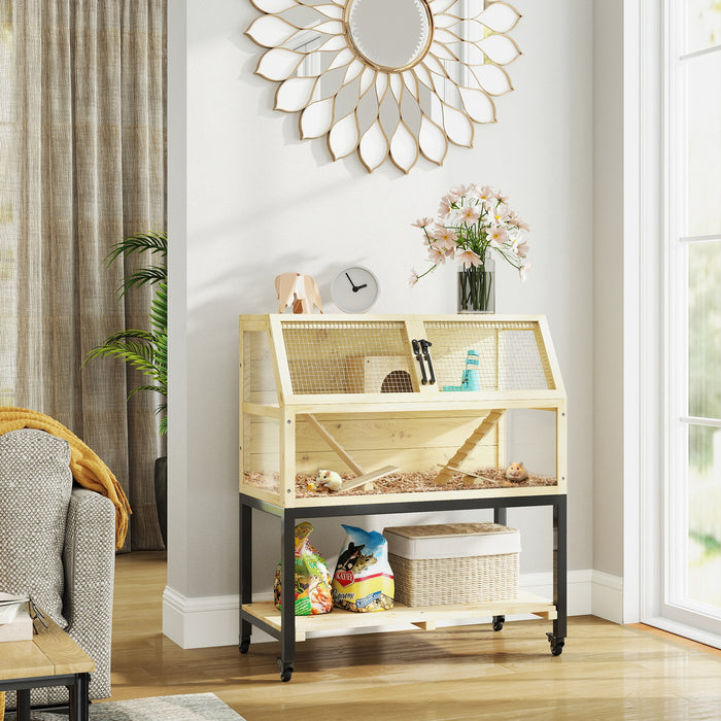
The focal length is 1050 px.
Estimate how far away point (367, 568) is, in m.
3.361
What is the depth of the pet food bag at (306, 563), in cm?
329.9
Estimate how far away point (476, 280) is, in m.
3.555
